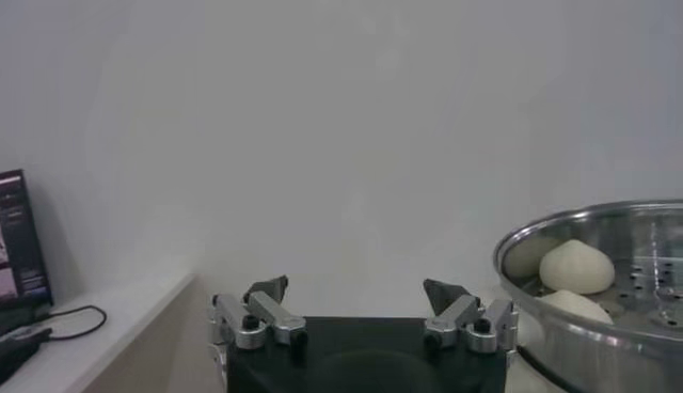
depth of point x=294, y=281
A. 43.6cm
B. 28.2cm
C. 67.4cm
C. 67.4cm
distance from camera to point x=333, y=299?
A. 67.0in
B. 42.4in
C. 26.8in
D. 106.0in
C. 26.8in
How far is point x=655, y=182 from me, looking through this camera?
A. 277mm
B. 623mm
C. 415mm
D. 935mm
B. 623mm
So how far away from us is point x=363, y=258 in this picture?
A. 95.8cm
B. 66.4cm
B. 66.4cm
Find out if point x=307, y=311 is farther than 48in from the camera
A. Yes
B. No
B. No
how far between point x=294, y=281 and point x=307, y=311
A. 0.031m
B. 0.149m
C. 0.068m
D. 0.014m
C. 0.068m
